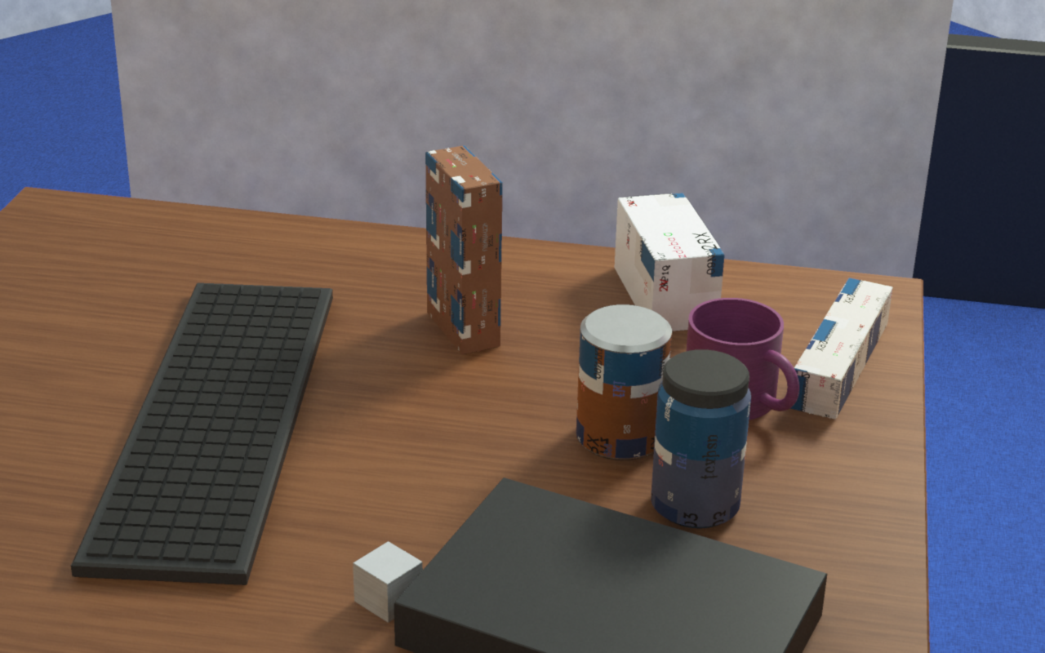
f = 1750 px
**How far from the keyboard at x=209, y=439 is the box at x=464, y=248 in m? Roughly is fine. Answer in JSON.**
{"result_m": 0.3}

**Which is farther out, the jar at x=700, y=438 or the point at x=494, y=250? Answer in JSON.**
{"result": "point at x=494, y=250"}

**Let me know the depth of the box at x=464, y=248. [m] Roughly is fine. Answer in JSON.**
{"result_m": 1.5}

